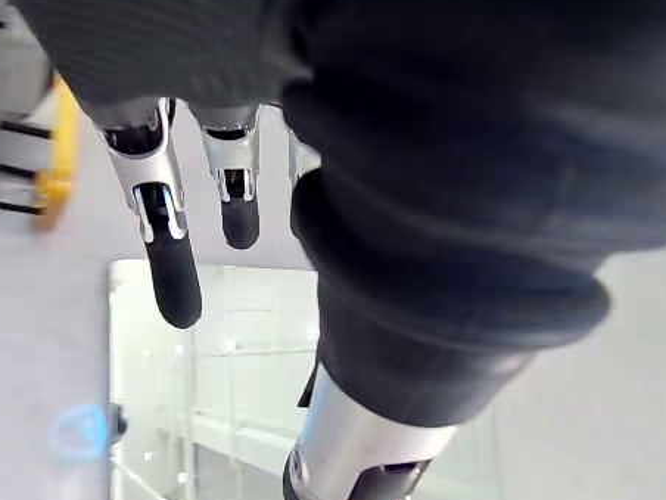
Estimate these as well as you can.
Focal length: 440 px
The estimated depth of the surface at (140, 425) from the camera is 14.7 in.
Along the camera's viewing axis, the surface at (49, 37) is 2.9 in out.
From the viewpoint, the surface at (339, 429) is farther than the surface at (382, 182) by approximately 2.6 in.
From the viewpoint of this photo, the surface at (652, 230) is 2.8 in away.
From where the picture was taken, the surface at (342, 9) is about 2.4 in away.
